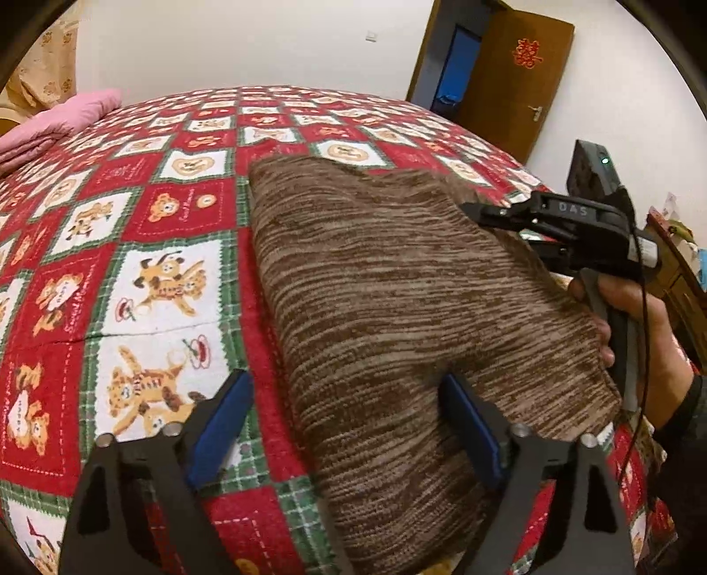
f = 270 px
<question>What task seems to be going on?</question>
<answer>Folding or spreading out a garment</answer>
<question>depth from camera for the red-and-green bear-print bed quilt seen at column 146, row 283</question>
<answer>131 millimeters</answer>
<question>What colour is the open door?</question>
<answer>Brown</answer>
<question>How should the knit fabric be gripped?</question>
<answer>Pinch it gently near an edge so the knit doesn't snag or stretch.</answer>
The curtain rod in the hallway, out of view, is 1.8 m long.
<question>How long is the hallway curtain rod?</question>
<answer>The hallway curtain rod is 1.8 m long.</answer>
